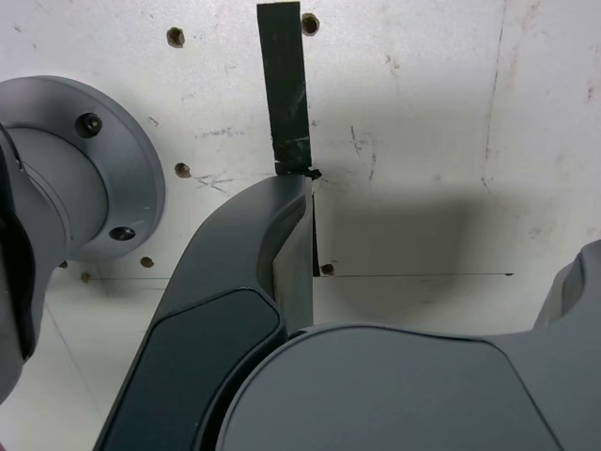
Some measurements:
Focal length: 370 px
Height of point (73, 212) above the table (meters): 0.047
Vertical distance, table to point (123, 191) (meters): 0.018
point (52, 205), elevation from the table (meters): 0.057
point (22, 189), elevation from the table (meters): 0.069
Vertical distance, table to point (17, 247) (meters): 0.080
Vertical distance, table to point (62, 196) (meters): 0.049
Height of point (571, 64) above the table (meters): 0.000
